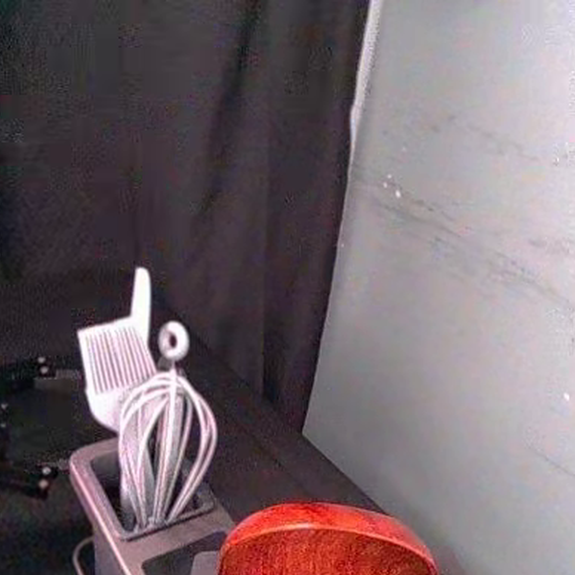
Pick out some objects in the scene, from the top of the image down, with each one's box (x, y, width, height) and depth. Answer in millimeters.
1. white slotted spatula: [77, 268, 79, 163], 287 mm
2. white whisk: [119, 322, 97, 209], 289 mm

